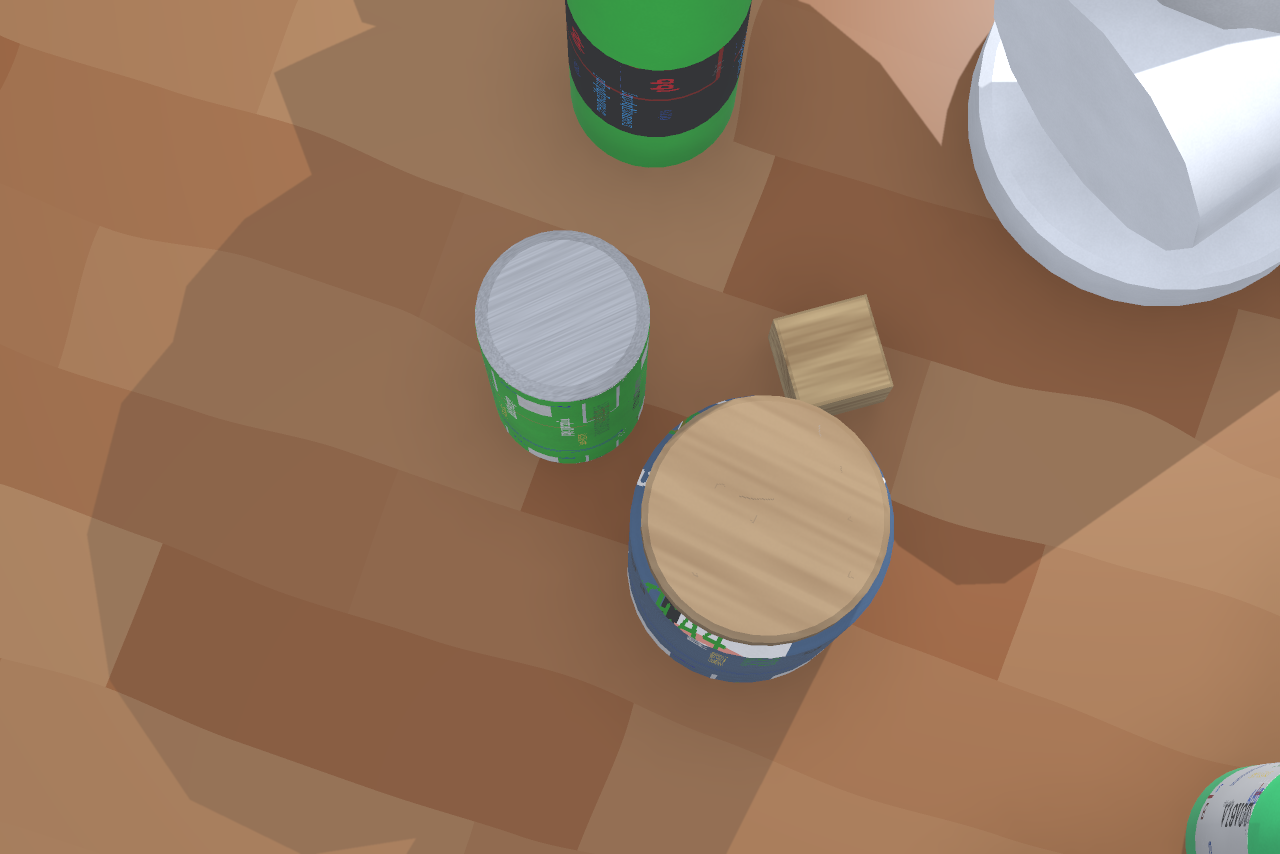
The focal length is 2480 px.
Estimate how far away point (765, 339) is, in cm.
88.3
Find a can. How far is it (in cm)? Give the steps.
Position in the image: (565, 344)
Endpoints: (480, 346), (647, 346)
Size in the image = 647 − 480 = 167 px
True size ≈ 5.0 cm
Distance from the camera = focal length × true size ÷ size in the image = 2480 × 5.0 ÷ 167 = 74.3 cm
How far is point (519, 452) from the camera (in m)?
0.876
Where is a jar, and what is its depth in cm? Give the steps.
Position in the image: (757, 537)
Endpoints: (629, 532), (892, 546)
Size in the image = √((892 − 629)² + (546 − 532)²) = 263 px
True size ≈ 7.9 cm
Distance from the camera = focal length × true size ÷ size in the image = 2480 × 7.9 ÷ 263 = 74.5 cm
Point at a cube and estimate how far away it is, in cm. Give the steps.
Position in the image: (831, 356)
Endpoints: (815, 308), (845, 411)
Size in the image = √((845 − 815)² + (411 − 308)²) = 107 px
True size ≈ 3.8 cm
Distance from the camera = focal length × true size ÷ size in the image = 2480 × 3.8 ÷ 107 = 88.1 cm
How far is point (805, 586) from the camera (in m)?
0.724
